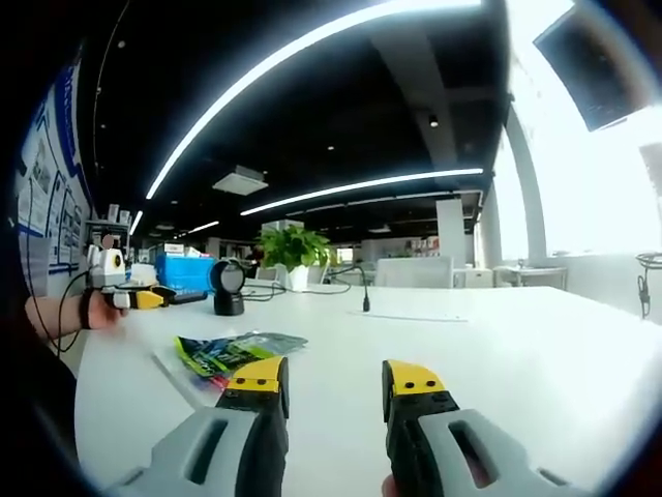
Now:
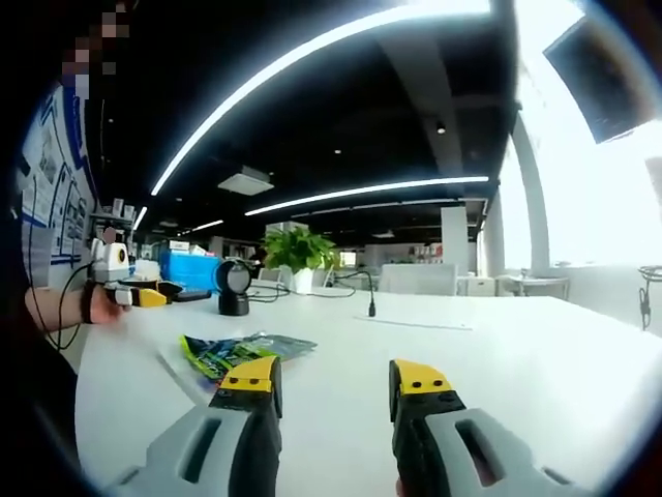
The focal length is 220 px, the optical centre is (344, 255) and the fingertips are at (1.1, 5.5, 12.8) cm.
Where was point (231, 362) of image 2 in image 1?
[222, 361]
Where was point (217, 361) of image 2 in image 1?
[209, 360]
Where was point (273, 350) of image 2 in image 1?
[266, 347]
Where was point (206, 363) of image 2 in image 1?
[199, 362]
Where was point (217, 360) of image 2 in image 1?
[209, 359]
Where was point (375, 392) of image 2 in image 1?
[370, 387]
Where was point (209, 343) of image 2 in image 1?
[203, 343]
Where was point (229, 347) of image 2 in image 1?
[222, 346]
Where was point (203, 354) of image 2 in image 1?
[196, 354]
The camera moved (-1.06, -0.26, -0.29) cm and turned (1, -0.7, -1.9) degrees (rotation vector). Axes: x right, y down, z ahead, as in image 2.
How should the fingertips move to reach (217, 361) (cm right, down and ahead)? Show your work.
Same point in image 1: (209, 360)
Lens distortion: too large to triangulate
Depth by eye ≈ 18.8 cm
Right of the camera ≈ -13.7 cm
Down from the camera ≈ 11.5 cm
Offset = (right, down, depth) - fingertips = (-13.7, 11.5, 18.8) - (1.1, 5.5, 12.8) = (-14.8, 6.0, 6.0) cm
Would closing now pinch that exact spot? no
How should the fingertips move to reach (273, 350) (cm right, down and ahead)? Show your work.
Same point in image 1: (266, 347)
Lens distortion: too large to triangulate
Depth by eye ≈ 25.8 cm
Right of the camera ≈ -9.3 cm
Down from the camera ≈ 12.5 cm
Offset = (right, down, depth) - fingertips = (-9.3, 12.5, 25.8) - (1.1, 5.5, 12.8) = (-10.4, 7.0, 13.0) cm
Would closing now pinch that exact spot? no
